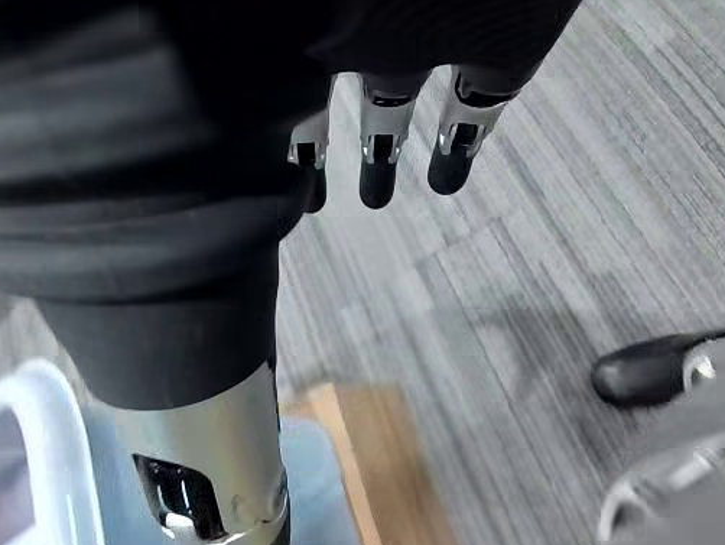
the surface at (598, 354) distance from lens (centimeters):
56.3
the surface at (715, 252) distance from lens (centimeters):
54.3
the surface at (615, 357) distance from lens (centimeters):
53.8
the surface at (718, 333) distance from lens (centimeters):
51.4
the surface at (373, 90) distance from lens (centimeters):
14.6
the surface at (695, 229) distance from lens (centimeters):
55.6
